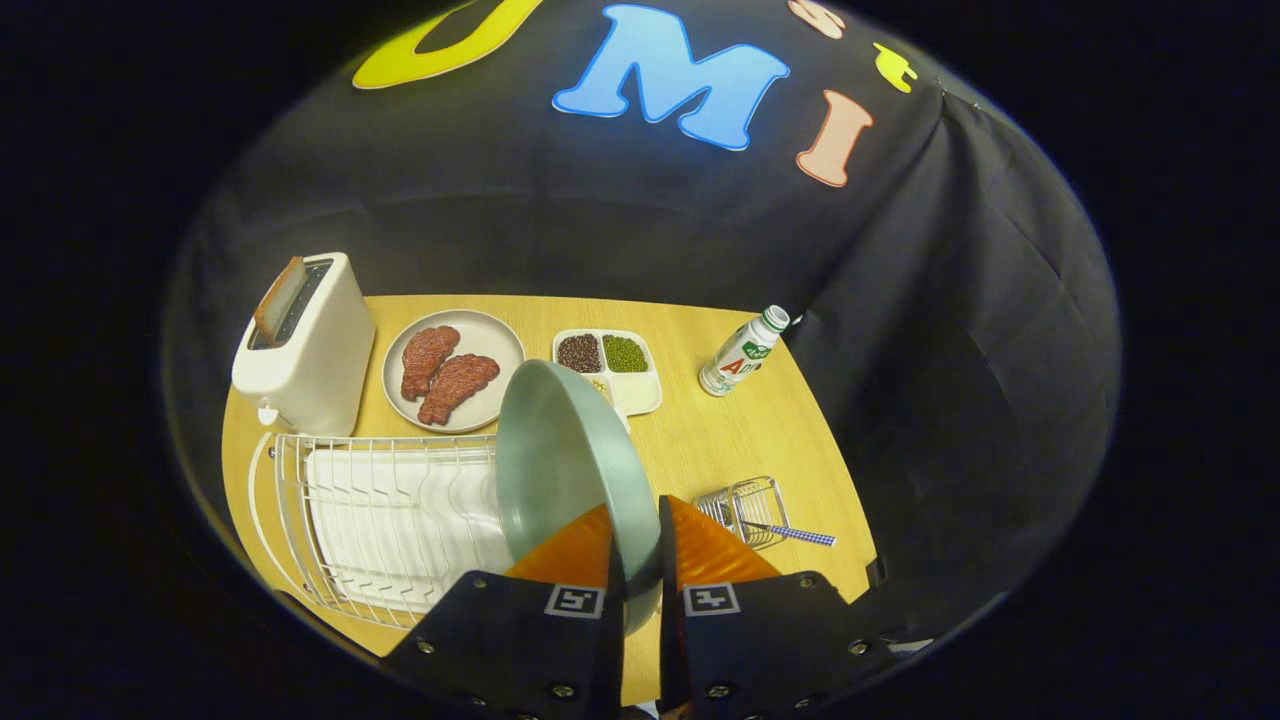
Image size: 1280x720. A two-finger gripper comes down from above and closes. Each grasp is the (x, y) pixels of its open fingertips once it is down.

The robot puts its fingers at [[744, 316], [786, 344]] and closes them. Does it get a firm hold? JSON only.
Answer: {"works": true}

